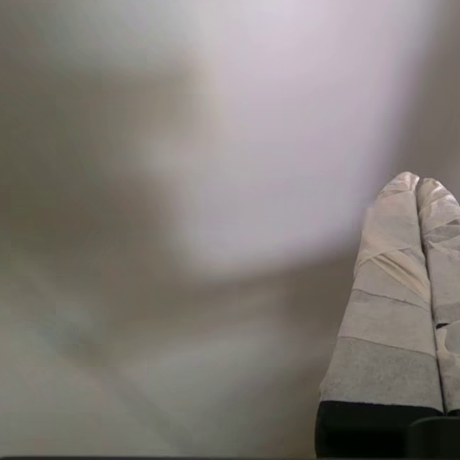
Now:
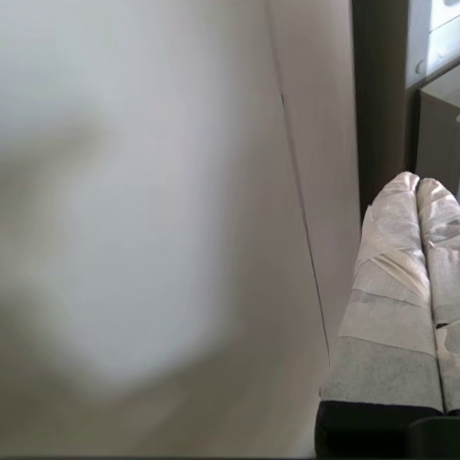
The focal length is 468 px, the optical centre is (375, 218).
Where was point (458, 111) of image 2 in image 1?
out of view
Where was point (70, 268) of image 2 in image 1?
[351, 105]
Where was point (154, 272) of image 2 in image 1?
[392, 135]
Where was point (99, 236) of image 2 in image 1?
[376, 88]
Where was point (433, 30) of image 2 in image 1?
out of view
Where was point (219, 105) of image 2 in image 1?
out of view
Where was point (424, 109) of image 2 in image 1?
out of view
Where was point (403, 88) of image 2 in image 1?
out of view
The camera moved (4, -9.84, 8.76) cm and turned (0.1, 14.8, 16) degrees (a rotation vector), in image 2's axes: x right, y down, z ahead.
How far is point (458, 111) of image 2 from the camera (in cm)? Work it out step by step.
Same point in image 1: out of view, so can't triangulate
Estimated depth ~ 37.4 cm
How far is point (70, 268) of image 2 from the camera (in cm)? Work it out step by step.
Same point in image 1: (351, 105)
Lens distortion: small
Without the rotation = (351, 105) rotated by (-0.1, -14.8, -16) degrees = (194, 129)
Shift in y = 129 - 268 = -139 px
Pixels from centre = 129 - 218 = -89 px
Depth = (focal length * move down - pixels from centre * move ahead) / shift = (468 * (-9.84) - (-89) * 8.76) / (-139) = (-4605.12 - (-779.64)) / (-139) = -3825.48 / (-139) = 27.5 cm
